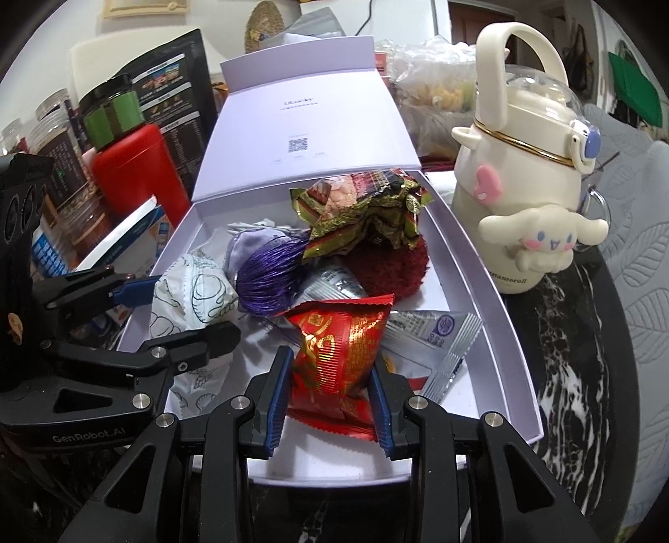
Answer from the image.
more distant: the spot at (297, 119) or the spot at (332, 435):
the spot at (297, 119)
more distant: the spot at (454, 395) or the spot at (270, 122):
the spot at (270, 122)
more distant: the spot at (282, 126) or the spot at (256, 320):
the spot at (282, 126)
